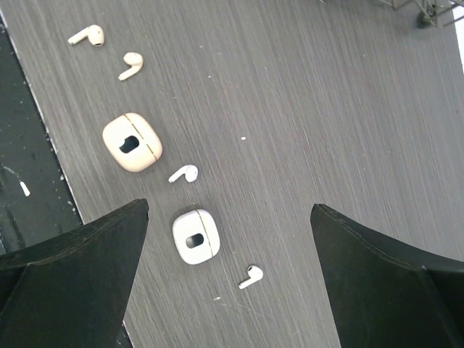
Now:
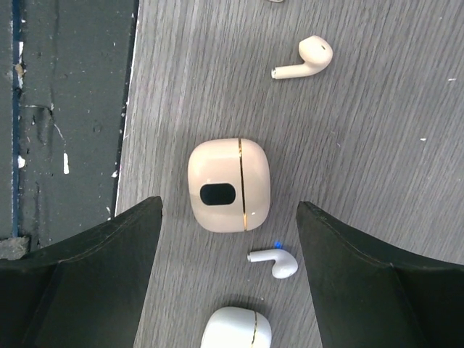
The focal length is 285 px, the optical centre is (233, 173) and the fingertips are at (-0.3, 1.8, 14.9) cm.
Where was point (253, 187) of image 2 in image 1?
[146, 132]
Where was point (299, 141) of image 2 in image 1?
[154, 105]
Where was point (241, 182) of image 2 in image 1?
[138, 132]
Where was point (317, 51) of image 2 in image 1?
[134, 58]
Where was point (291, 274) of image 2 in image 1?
[197, 174]
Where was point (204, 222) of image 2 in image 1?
[131, 165]
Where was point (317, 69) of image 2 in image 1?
[140, 66]
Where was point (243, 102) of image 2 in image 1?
[113, 99]
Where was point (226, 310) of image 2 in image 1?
[179, 219]
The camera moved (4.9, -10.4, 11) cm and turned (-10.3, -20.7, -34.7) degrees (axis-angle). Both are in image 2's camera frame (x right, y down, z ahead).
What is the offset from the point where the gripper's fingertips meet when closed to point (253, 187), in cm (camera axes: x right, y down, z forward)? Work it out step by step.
In image 1: (146, 132)
Lens distortion: small
Without the rotation = (146, 132) rotated by (10.3, 20.7, 34.7) degrees = (299, 69)
Disparity in y = 69 − 187 = -118 px
Pixels from centre = 69 − 173 = -104 px
Depth = (focal length × move down − pixels from centre × move ahead) / disparity = (285 × (-10.4) − (-104) × 11) / (-118) = (-2964 − (-1144)) / (-118) = -1820 / (-118) = 15.4 cm
Right of the camera = (x − centre x) × depth / focal length = (253 − 233) × 15.4 / 285 = 1.1 cm
Down from the camera = (y − centre y) × depth / focal length = (187 − 173) × 15.4 / 285 = 0.8 cm
Offset = (right, down, depth) − fingertips = (1.1, 0.8, 15.4) − (-0.3, 1.8, 14.9) = (1.4, -1.0, 0.5) cm
If I closed now, would that point be between the fingertips? maybe
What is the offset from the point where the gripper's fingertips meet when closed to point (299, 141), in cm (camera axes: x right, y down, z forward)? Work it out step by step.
In image 1: (154, 105)
Lens distortion: small
Without the rotation = (154, 105) rotated by (10.3, 20.7, 34.7) degrees = (323, 47)
Disparity in y = 47 − 141 = -94 px
Pixels from centre = 47 − 173 = -126 px
Depth = (focal length × move down − pixels from centre × move ahead) / disparity = (285 × (-10.4) − (-126) × 11) / (-94) = (-2964 − (-1386)) / (-94) = -1578 / (-94) = 16.8 cm
Right of the camera = (x − centre x) × depth / focal length = (299 − 233) × 16.8 / 285 = 3.9 cm
Down from the camera = (y − centre y) × depth / focal length = (141 − 173) × 16.8 / 285 = -1.9 cm
Offset = (right, down, depth) − fingertips = (3.9, -1.9, 16.8) − (-0.3, 1.8, 14.9) = (4.2, -3.7, 1.9) cm
If I closed now, would that point be between the fingertips? no
